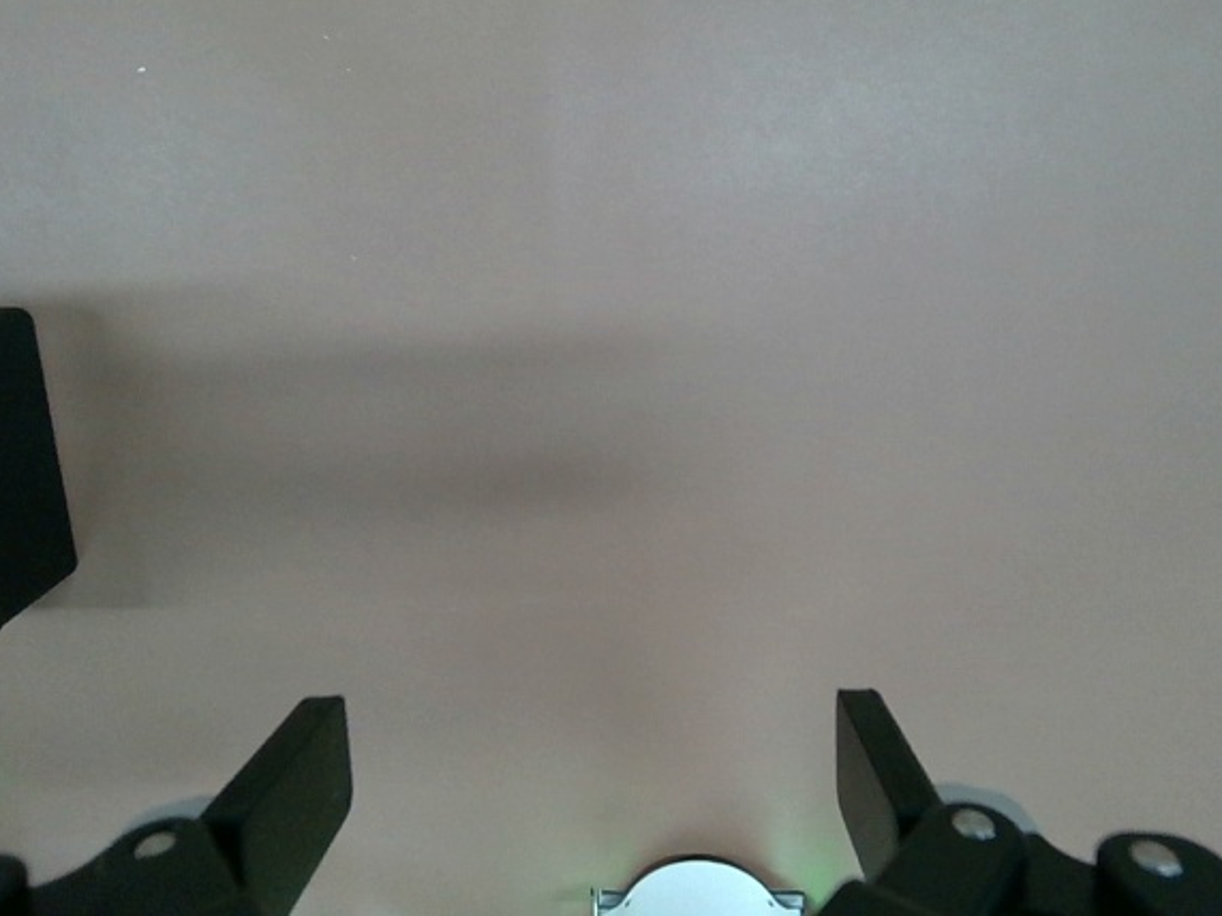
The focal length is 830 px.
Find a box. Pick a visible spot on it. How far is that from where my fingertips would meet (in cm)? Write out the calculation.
Where the fingertips would meet: at (595, 707), depth ≈ 16.4 cm
Box: at (3, 467), depth ≈ 60.4 cm
Ahead = object depth - fingertip depth = 60.4 - 16.4 = 44.0 cm
Right of the fingertips ≈ -46.6 cm
Down from the fingertips ≈ -1.4 cm
Straight-line distance = √(ahead² + right² + down²) = √(44.0² + (-46.6)² + (-1.4)²) = 64.1 cm
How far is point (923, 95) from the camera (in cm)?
57.5
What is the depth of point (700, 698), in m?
0.69
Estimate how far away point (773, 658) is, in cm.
68.0
